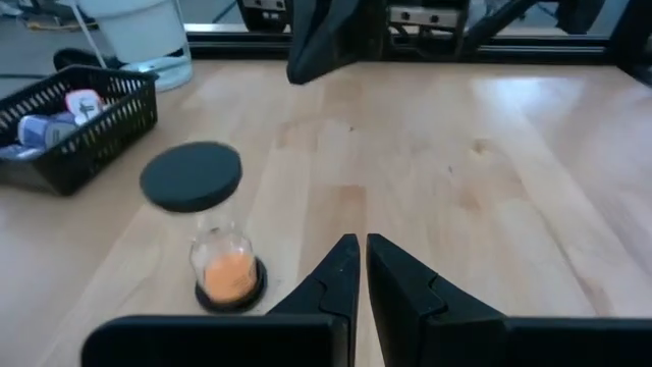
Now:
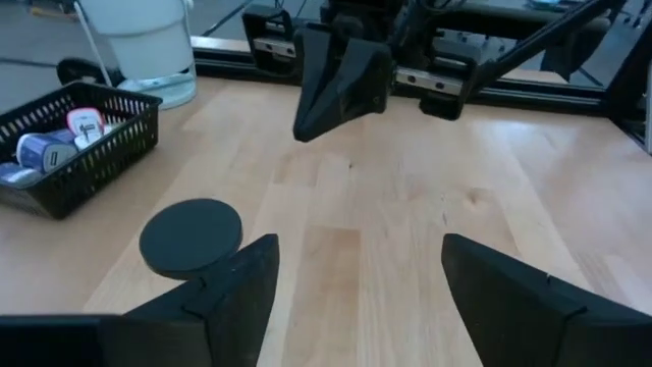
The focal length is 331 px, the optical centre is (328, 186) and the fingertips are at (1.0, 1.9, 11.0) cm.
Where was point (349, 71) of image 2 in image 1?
[340, 10]
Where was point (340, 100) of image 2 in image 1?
[333, 41]
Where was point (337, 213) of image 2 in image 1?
[341, 172]
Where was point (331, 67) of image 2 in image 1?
[321, 11]
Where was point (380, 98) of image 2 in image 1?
[375, 40]
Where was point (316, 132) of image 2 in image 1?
[311, 74]
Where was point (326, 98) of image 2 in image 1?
[318, 38]
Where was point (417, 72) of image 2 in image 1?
[410, 8]
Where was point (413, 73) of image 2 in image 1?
[406, 9]
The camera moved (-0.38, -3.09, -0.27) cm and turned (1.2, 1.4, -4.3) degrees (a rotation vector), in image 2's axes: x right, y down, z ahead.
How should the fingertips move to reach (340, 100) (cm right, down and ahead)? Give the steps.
Same point in image 1: (333, 41)
Lens distortion: small
Without the rotation = (333, 41) rotated by (-1.2, -1.4, 4.3) degrees = (335, 50)
Parallax in y = 50 - 100 = -50 px
Pixels from centre = 50 - 186 = -136 px
Depth = (focal length · move down - pixels from centre · move ahead) / parallax = (331 · (-3.09) - (-136) · (-0.27)) / (-50) = (-1022.79 - 36.72) / (-50) = -1059.51 / (-50) = 21.2 cm
Right of the camera = (x - centre x) · depth / focal length = (340 - 328) · 21.2 / 331 = 0.8 cm
Down from the camera = (y - centre y) · depth / focal length = (100 - 186) · 21.2 / 331 = -5.5 cm
From the fingertips = (right, down, depth) - fingertips = (0.8, -5.5, 21.2) - (1.0, 1.9, 11.0) = (-0.2, -7.4, 10.2) cm
Between the fingers? no
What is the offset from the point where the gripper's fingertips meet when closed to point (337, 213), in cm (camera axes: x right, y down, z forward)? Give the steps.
Same point in image 1: (341, 172)
Lens distortion: small
Without the rotation = (341, 172) rotated by (-1.2, -1.4, 4.3) degrees = (334, 180)
Parallax in y = 180 - 213 = -33 px
Pixels from centre = 180 - 186 = -6 px
Depth = (focal length · move down - pixels from centre · move ahead) / parallax = (331 · (-3.09) - (-6) · (-0.27)) / (-33) = (-1022.79 - 1.62) / (-33) = -1024.41 / (-33) = 31.0 cm
Right of the camera = (x - centre x) · depth / focal length = (337 - 328) · 31.0 / 331 = 0.8 cm
Down from the camera = (y - centre y) · depth / focal length = (213 - 186) · 31.0 / 331 = 2.5 cm
From the fingertips = (right, down, depth) - fingertips = (0.8, 2.5, 31.0) - (1.0, 1.9, 11.0) = (-0.2, 0.6, 20.0) cm
Between the fingers? no
